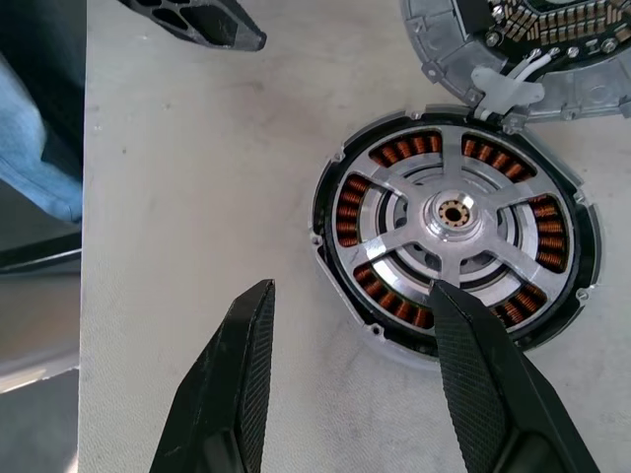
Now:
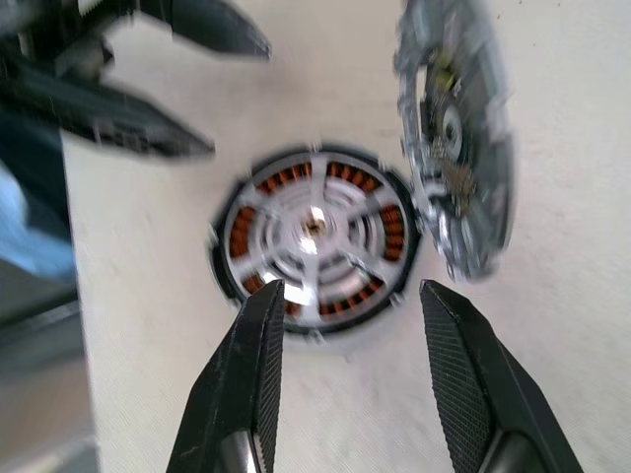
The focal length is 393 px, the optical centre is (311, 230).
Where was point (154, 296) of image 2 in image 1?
[172, 189]
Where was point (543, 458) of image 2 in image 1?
on the gripper
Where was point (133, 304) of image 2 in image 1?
[148, 195]
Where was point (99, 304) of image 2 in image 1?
[111, 190]
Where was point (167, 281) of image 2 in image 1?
[188, 176]
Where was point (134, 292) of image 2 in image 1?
[151, 182]
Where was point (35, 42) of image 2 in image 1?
out of view
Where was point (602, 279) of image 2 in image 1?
out of view
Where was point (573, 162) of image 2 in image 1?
out of view
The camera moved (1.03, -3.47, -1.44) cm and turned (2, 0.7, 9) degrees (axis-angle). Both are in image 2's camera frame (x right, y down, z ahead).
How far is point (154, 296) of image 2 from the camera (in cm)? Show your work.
Match in image 1: (172, 189)
Lens distortion: small
Without the rotation = (172, 189) rotated by (-2, -0.7, -9) degrees = (163, 225)
Disparity in y = 225 - 296 = -71 px
Pixels from centre = 225 - 230 = -5 px
Depth = (focal length * move down - pixels from centre * move ahead) / disparity = (393 * (-3.47) - (-5) * (-1.44)) / (-71) = (-1363.71 - 7.2) / (-71) = -1370.91 / (-71) = 19.3 cm
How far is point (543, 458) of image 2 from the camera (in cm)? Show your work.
Match in image 1: it moves with the camera, so can't triangulate
Estimated depth ≈ 5.6 cm
